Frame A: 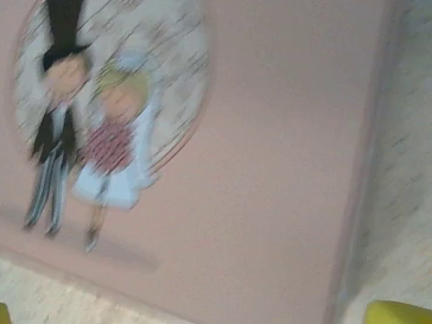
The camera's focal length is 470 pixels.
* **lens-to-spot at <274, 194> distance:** 18.1 cm
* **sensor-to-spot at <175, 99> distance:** 20.0 cm
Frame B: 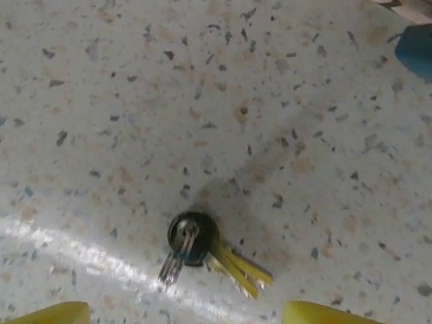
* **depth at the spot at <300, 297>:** 12.9 cm
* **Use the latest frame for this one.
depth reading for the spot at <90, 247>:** 12.6 cm
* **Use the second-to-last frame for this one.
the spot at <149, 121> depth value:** 20.4 cm
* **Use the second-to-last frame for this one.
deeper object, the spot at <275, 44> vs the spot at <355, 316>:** The spot at <355, 316>
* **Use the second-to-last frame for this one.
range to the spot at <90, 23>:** 22.0 cm
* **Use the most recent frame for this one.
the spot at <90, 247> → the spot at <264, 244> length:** 4.7 cm
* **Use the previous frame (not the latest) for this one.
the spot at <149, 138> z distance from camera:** 20.4 cm
